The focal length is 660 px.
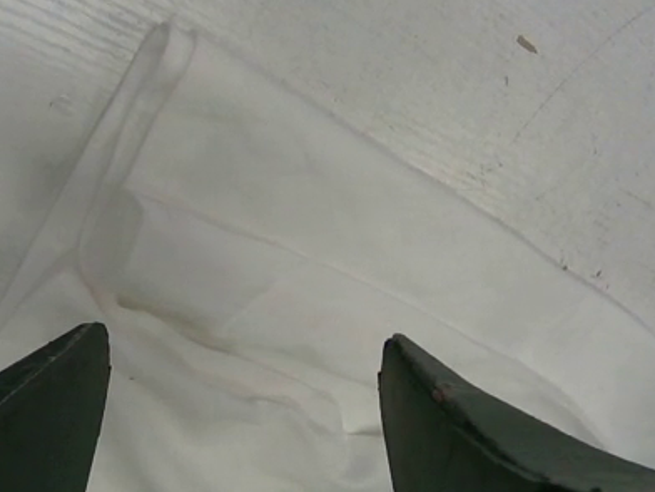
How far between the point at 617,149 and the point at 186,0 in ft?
0.719

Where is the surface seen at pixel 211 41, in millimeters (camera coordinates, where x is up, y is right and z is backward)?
(73, -42, -233)

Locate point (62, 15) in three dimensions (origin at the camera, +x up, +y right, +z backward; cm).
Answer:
(7.5, -8.7, -21.0)

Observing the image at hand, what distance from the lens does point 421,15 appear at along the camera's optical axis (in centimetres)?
26.7

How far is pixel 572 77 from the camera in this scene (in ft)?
1.008

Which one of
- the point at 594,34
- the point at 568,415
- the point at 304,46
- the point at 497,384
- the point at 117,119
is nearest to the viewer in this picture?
the point at 117,119

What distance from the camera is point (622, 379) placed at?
14.92 inches

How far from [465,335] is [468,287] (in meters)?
0.025

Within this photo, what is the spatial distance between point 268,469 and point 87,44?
0.193 metres

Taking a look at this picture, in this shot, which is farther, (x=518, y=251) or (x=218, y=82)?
(x=518, y=251)

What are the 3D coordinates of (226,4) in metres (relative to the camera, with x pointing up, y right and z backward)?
(0.085, -0.036, -0.232)

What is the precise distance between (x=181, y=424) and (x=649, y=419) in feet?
0.929

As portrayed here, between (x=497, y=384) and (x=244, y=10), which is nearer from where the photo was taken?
(x=244, y=10)

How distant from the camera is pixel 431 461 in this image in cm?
10.3

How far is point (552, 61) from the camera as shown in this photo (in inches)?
11.81

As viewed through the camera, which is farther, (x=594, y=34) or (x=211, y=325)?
(x=594, y=34)

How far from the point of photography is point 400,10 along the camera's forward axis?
262 mm

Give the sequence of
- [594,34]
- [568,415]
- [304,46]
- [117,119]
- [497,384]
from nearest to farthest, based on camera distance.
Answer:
[117,119], [304,46], [594,34], [497,384], [568,415]

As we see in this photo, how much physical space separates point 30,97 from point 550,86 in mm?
218

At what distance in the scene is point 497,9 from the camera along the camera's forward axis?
28.0 cm

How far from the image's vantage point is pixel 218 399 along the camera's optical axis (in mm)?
271

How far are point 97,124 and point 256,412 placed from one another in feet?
0.451

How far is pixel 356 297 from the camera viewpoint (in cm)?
28.9
